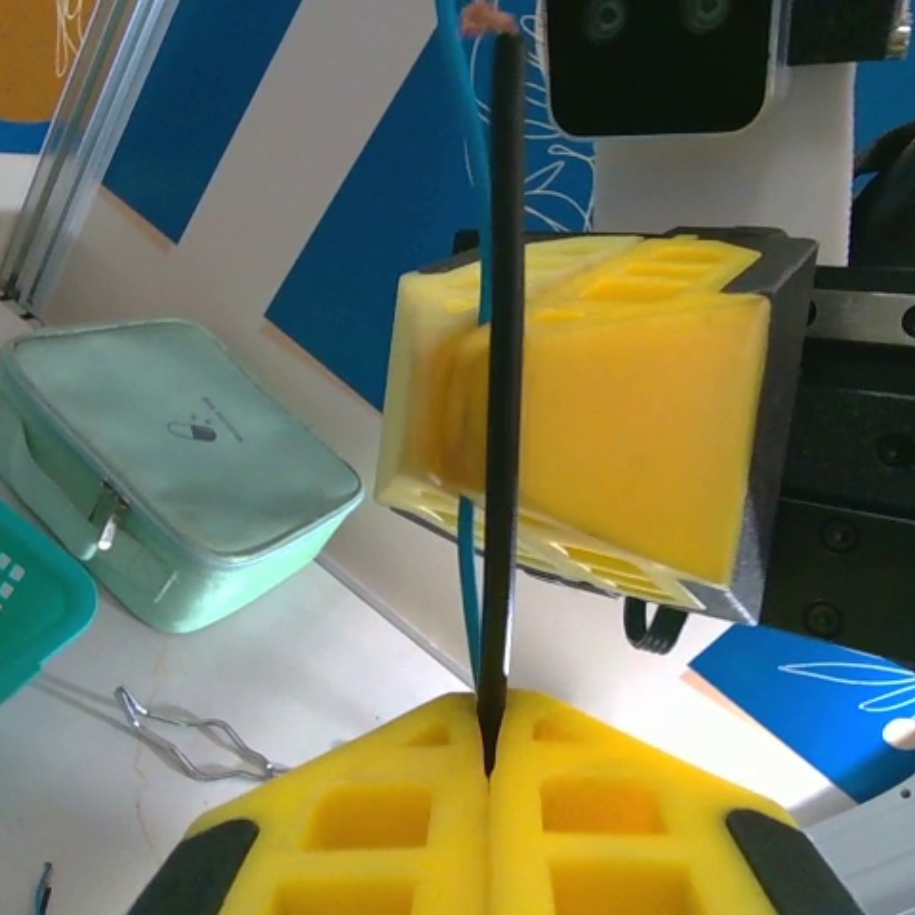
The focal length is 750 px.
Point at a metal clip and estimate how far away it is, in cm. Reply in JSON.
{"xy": [128, 704], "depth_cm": 49.1}
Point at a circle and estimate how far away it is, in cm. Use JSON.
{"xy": [904, 734], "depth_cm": 70.0}
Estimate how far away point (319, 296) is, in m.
0.71
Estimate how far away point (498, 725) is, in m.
0.08
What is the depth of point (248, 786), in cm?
50.4
